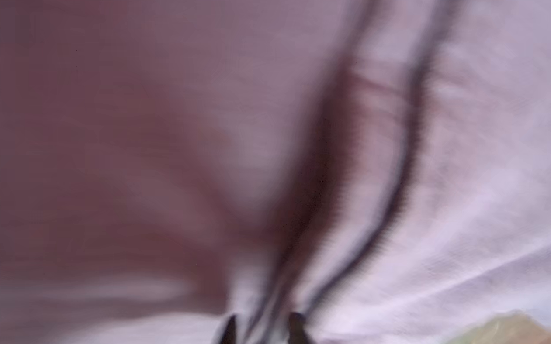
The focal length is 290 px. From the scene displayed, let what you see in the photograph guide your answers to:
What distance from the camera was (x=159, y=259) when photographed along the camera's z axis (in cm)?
9.0

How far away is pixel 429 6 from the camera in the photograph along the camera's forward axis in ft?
0.202

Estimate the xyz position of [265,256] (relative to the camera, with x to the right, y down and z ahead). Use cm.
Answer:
(-0.4, 2.8, 10.6)

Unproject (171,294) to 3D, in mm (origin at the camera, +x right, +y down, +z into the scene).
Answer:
(-35, 38, 98)

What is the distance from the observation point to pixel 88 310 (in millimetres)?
89

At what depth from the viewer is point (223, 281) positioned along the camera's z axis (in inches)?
4.09

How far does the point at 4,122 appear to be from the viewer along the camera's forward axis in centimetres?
5.8

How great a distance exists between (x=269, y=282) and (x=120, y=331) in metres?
0.053

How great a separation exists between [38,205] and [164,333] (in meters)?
0.062

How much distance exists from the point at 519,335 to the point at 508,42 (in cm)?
36.4

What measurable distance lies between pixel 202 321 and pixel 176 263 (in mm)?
31

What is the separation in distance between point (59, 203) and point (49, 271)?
2.1 centimetres

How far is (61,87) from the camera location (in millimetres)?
59

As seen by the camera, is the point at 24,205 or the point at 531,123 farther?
the point at 531,123

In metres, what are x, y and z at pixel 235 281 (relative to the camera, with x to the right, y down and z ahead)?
(-0.015, 0.037, 0.106)

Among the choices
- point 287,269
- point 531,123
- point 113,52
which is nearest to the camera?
point 113,52

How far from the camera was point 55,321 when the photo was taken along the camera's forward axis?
8.7cm

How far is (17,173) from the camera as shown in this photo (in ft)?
0.208

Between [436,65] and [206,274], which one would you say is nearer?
[436,65]

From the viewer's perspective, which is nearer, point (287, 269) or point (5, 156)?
point (5, 156)

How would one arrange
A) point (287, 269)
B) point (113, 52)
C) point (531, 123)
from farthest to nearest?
1. point (287, 269)
2. point (531, 123)
3. point (113, 52)

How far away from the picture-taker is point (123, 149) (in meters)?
0.070

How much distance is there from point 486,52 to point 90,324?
0.132m
